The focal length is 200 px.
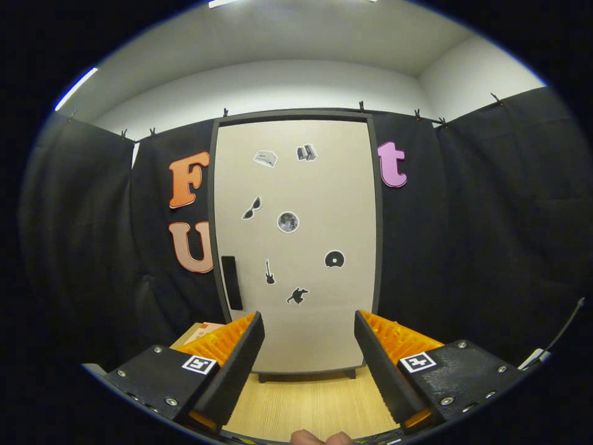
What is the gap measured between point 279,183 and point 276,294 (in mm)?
283

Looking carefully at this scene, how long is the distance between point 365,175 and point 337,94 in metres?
1.16

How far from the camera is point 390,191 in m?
0.90

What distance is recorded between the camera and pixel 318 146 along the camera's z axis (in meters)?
0.42

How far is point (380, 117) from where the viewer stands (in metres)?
0.91

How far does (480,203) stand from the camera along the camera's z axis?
72.0 cm

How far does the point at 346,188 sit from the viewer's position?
42.7 cm

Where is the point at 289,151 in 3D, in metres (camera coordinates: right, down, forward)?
(-0.017, -0.181, 0.422)

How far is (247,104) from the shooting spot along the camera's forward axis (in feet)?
3.60

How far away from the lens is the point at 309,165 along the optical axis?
1.390ft

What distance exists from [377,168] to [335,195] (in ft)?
0.42

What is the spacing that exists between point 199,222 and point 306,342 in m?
0.79

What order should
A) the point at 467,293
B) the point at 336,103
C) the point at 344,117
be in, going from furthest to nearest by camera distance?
the point at 336,103 → the point at 467,293 → the point at 344,117

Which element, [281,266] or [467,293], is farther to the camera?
[467,293]

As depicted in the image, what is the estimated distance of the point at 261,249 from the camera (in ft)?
1.40

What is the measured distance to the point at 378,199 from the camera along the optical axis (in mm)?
429

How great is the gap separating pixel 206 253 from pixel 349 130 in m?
0.86

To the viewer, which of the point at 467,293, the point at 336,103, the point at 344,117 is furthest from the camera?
the point at 336,103

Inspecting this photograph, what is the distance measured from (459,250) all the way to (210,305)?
138.7 cm

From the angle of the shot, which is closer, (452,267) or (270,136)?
(270,136)

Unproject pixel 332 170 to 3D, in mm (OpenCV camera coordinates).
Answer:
(78, -132, 425)

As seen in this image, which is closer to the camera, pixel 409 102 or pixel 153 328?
pixel 153 328

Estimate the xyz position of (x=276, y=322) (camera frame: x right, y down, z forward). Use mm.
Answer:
(-52, 276, 434)
